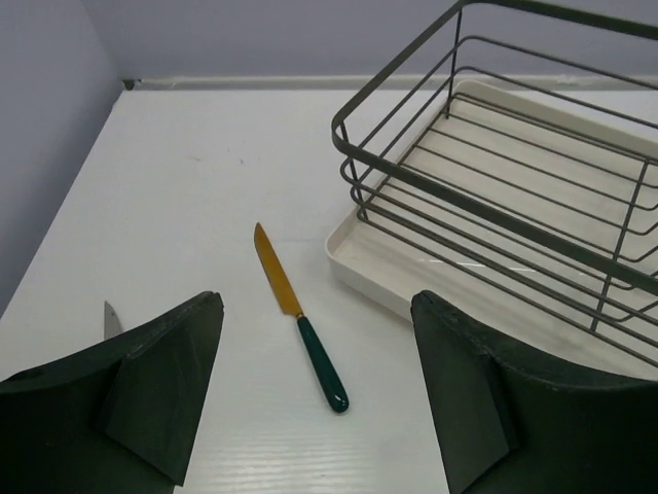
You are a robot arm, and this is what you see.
remaining stroke from fingertips to the green-handled knife at <327, 376> = 3.5 cm.
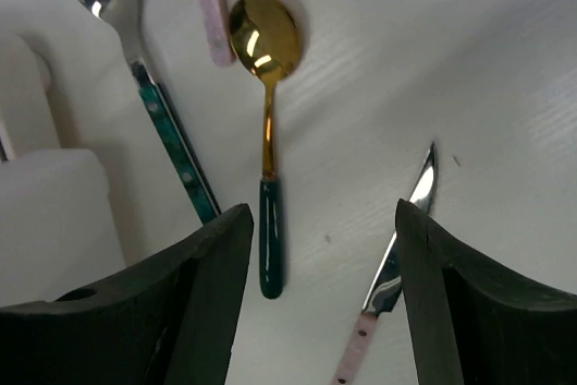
remaining stroke from fingertips to the spoon at <265, 33> = 9.5 cm.
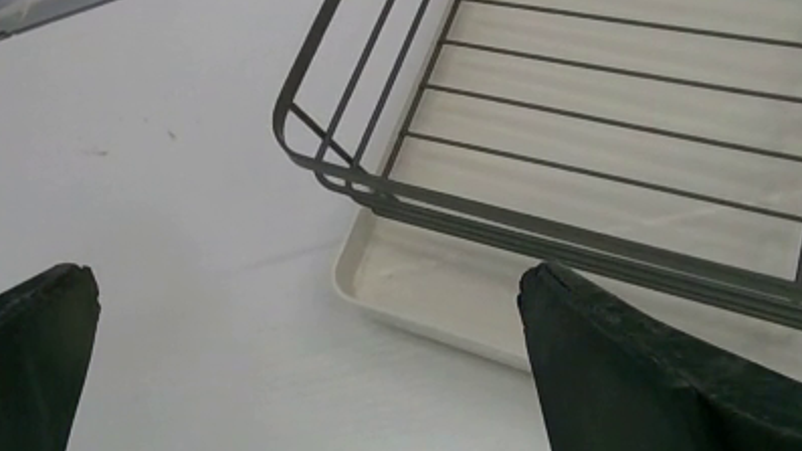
remaining stroke from fingertips to the rack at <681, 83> = 20.4 cm.
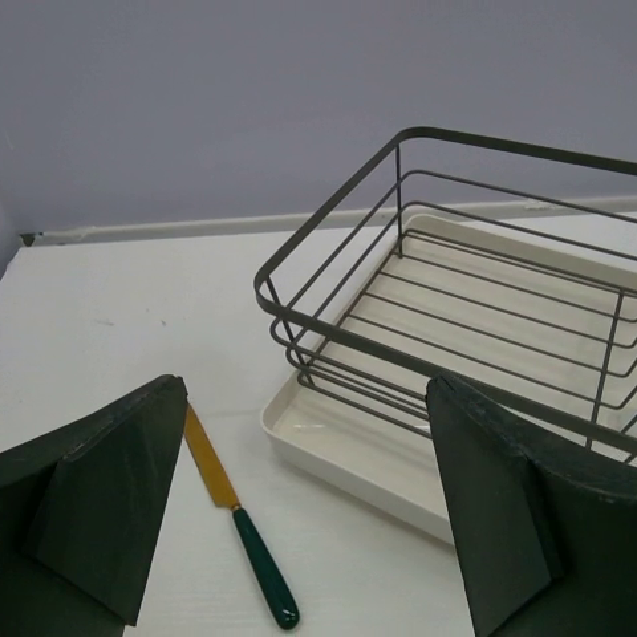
remaining stroke from fingertips to the white tray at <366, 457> = 7.1 cm.
